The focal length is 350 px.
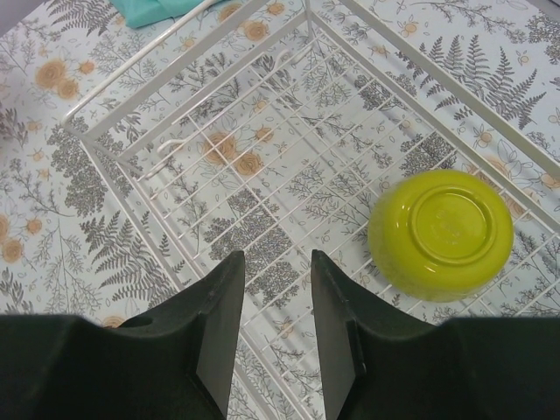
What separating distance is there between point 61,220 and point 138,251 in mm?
113

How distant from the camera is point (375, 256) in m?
0.289

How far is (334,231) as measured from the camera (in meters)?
0.356

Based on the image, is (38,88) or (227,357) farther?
(38,88)

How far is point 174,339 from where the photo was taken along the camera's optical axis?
0.183ft

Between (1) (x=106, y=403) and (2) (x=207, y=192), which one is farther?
(2) (x=207, y=192)

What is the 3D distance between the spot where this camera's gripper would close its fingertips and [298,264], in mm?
209

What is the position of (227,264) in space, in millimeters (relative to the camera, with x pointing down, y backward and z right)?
(18, -122, -19)

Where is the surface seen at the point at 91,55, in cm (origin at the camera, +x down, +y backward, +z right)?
(-21.6, -46.4, -25.8)

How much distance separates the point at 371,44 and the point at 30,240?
0.471 m

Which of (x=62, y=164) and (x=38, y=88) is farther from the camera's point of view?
(x=38, y=88)

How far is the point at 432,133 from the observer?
0.362m

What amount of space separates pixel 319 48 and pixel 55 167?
14.21 inches

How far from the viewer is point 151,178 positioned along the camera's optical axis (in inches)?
15.97

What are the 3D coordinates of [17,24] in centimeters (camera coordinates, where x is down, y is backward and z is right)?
(-27.8, -50.1, -38.6)

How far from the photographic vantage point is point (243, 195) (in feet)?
1.252

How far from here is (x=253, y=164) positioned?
0.388m

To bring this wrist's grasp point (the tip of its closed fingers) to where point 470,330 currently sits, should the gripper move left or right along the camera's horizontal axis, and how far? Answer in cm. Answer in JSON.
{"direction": "right", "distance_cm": 2.0}

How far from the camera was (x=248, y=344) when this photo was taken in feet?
1.125

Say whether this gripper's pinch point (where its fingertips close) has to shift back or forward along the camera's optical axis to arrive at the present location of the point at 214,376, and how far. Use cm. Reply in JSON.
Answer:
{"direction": "back", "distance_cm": 6.5}

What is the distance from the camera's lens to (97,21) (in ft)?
1.563

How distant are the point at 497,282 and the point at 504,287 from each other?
0.63 inches

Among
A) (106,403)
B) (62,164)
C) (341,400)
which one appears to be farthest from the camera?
(62,164)

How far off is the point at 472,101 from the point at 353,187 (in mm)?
139

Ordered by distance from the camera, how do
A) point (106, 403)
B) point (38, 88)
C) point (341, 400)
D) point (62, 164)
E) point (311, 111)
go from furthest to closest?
point (38, 88)
point (62, 164)
point (311, 111)
point (341, 400)
point (106, 403)

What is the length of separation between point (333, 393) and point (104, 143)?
0.434 m

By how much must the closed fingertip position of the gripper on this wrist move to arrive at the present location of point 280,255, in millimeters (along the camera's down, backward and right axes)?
(24, -207, 1)
